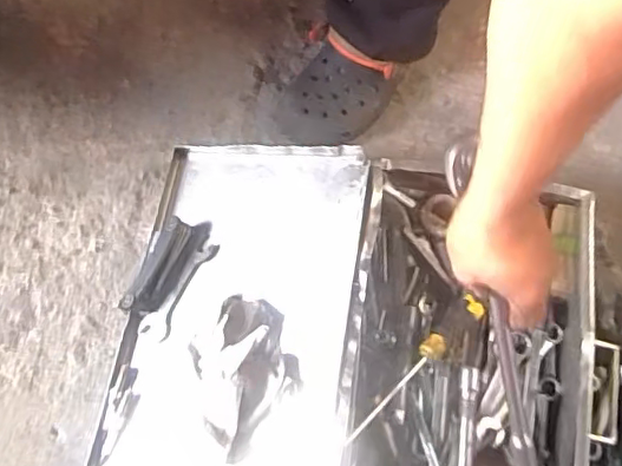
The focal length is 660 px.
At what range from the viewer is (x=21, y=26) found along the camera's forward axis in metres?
0.874

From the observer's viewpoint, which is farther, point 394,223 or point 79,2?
point 79,2

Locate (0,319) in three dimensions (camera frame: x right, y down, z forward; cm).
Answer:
(-36.3, 10.0, 77.1)

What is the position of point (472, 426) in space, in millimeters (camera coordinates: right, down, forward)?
(166, 199, 702)

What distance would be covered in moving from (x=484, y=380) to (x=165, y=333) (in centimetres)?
34.5

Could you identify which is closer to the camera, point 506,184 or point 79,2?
point 506,184

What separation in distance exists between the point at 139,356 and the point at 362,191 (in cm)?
30.2

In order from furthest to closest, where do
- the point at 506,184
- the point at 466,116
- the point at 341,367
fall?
the point at 466,116, the point at 341,367, the point at 506,184

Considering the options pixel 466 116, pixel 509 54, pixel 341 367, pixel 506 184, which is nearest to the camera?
pixel 509 54

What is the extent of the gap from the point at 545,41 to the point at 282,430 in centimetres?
45.9

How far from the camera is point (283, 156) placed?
74.9 cm

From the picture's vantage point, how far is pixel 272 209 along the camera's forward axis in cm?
73.6

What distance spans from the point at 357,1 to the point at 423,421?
17.96 inches

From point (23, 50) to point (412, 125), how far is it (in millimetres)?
526

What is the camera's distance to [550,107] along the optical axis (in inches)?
14.10

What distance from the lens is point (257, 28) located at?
885 millimetres

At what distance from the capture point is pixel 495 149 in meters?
0.423

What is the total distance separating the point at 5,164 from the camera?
821mm

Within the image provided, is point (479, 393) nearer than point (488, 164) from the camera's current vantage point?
No

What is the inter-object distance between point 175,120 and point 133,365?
0.311m

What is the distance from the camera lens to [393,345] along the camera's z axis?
2.374 feet

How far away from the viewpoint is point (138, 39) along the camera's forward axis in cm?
87.4

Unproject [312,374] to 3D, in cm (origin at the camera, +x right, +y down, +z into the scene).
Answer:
(0.1, 14.0, 66.8)
